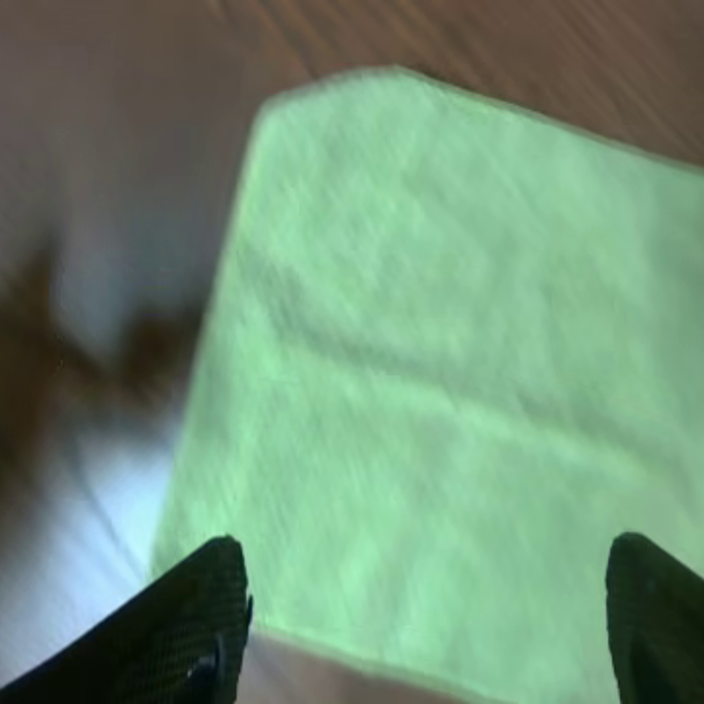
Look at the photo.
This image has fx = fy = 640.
Question: Is the lime cloth at (487, 392) at a distance of less than 0.14m from the tips of the gripper fingers? Answer yes or no.
Answer: no

